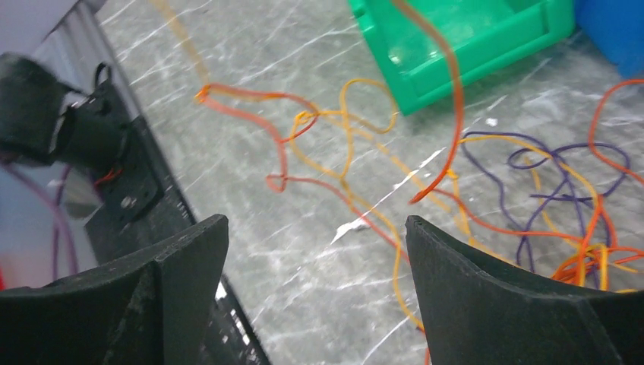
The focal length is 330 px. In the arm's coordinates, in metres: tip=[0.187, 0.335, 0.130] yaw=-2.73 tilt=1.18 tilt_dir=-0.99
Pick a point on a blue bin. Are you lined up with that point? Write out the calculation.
Blue bin: pixel (609, 18)
Going straight down, the gripper lands at: (380, 244)
Gap right in the image ~ 0.157 m
Gap up in the image ~ 0.125 m
Image right, in the arm's axes = (cos(yaw), sin(yaw)) = (cos(-2.73), sin(-2.73)) = (-0.916, -0.400)
Image up, in the arm's axes = (-sin(yaw), cos(yaw)) = (0.400, -0.916)
Move = gap right * image right + gap up * image up = 0.157 * (-0.916, -0.400) + 0.125 * (0.400, -0.916) = (-0.094, -0.177) m
Goal = tip + move = (0.187, 0.335) + (-0.094, -0.177) = (0.093, 0.158) m
Length of the move = sqrt((-0.094)**2 + (-0.177)**2) = 0.200 m
Lined up (within 0.02 m)? 0.200 >= 0.02, so no
